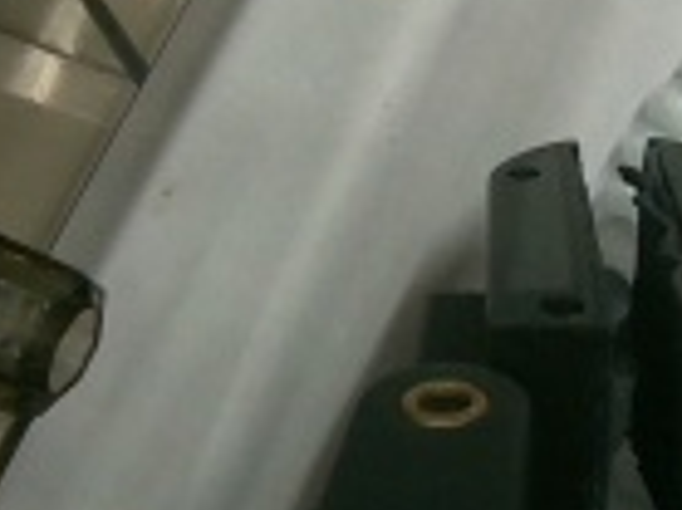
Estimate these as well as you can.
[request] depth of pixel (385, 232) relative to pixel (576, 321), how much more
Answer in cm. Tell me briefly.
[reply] Something like 4.3 cm.
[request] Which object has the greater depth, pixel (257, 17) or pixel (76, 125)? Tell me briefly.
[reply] It's pixel (257, 17).
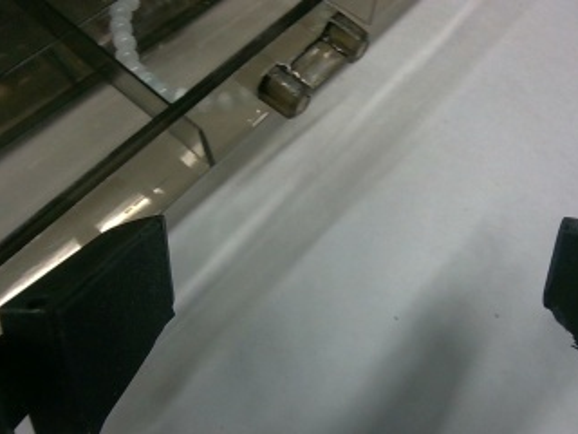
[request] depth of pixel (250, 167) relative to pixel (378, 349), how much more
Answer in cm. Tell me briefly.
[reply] Something like 2.9 cm.
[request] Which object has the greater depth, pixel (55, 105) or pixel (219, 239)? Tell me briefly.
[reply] It's pixel (55, 105).
